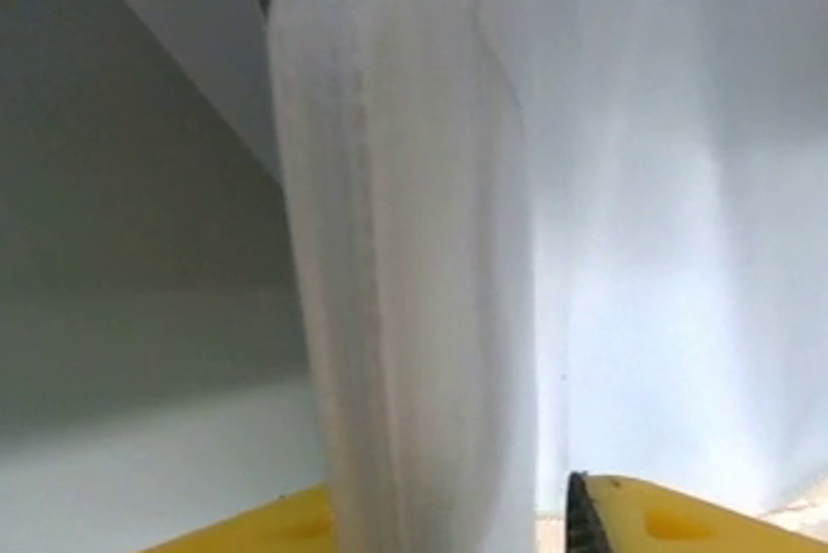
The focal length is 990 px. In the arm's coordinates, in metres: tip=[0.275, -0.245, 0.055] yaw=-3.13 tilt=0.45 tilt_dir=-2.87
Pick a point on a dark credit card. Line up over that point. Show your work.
Dark credit card: at (23, 126)
Where the gripper would land: (455, 473)
Error right in the image ≈ -0.035 m
Error up in the image ≈ 0.034 m
Image right, in the arm's axes = (cos(yaw), sin(yaw)) = (cos(-3.13), sin(-3.13)) = (-1.000, -0.012)
Image up, in the arm's axes = (-sin(yaw), cos(yaw)) = (0.012, -1.000)
Move = error right × image right + error up × image up = -0.035 × (-1.000, -0.012) + 0.034 × (0.012, -1.000) = (0.035, -0.034) m
Goal = tip + move = (0.275, -0.245) + (0.035, -0.034) = (0.310, -0.279) m
Distance to move = √(0.035² + (-0.034)²) = 0.049 m
Lined up before the move (within 0.02 m)? 0.049 ≥ 0.02, so no
